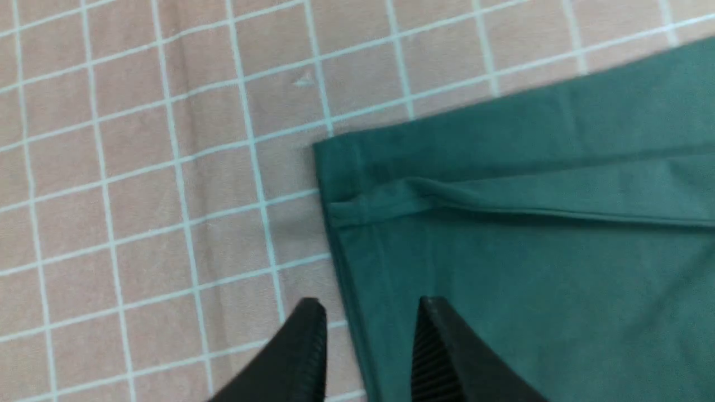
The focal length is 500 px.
Guess how far the point at (110, 109) is from the lens.
A. 20.3 in
B. 12.5 in
B.
If I'm looking through this camera, how far away is the point at (172, 46)?
A. 3.7 in
B. 12.4 in
C. 8.3 in
D. 5.5 in
B.
Using depth, how far is the point at (391, 349) from the point at (219, 276)?
A. 4.2 in
B. 2.5 in
A.
What's the range from the camera to the point at (406, 98)?
A. 11.4 in
B. 6.4 in
A.
What's the straight distance from the point at (110, 109) over to the point at (406, 98)?
A. 3.9 in
B. 7.3 in
C. 2.1 in
B.
Is the point at (33, 190) nearer to the camera than the point at (391, 349), or the other way round?
A. the point at (391, 349)
B. the point at (33, 190)
A.
